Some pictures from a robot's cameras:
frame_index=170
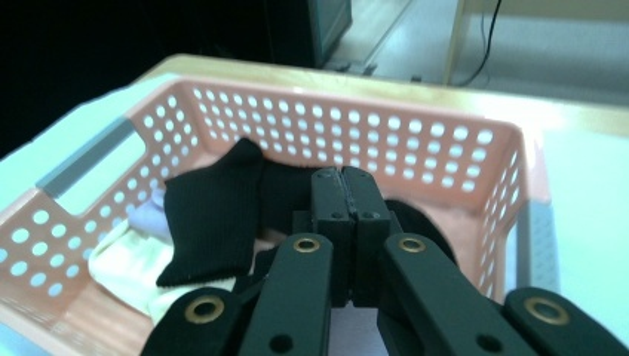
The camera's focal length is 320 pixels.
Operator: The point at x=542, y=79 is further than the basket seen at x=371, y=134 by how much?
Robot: Roughly 1186 mm
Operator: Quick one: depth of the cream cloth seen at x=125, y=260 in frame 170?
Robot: Roughly 244 mm
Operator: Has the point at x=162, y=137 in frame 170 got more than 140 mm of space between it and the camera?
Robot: Yes
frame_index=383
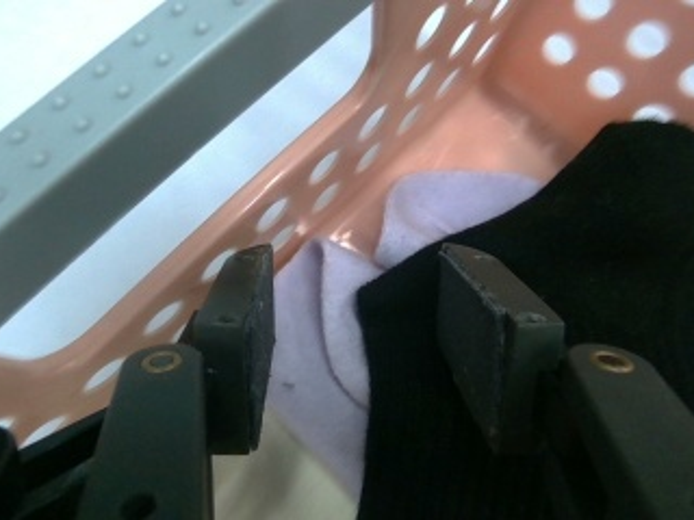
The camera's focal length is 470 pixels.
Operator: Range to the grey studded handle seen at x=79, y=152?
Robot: Roughly 51 mm
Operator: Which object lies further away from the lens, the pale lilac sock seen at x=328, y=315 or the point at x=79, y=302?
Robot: The point at x=79, y=302
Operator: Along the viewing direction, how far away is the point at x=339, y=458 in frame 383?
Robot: Roughly 99 mm
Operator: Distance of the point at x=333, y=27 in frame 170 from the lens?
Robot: Roughly 1676 mm
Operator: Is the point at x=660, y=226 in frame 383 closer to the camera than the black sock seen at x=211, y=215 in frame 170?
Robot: Yes
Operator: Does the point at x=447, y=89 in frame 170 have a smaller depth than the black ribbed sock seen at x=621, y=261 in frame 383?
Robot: No
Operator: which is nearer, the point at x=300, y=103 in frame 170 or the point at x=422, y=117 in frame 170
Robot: The point at x=422, y=117 in frame 170
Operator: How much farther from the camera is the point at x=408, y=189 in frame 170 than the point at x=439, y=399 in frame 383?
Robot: 168 mm
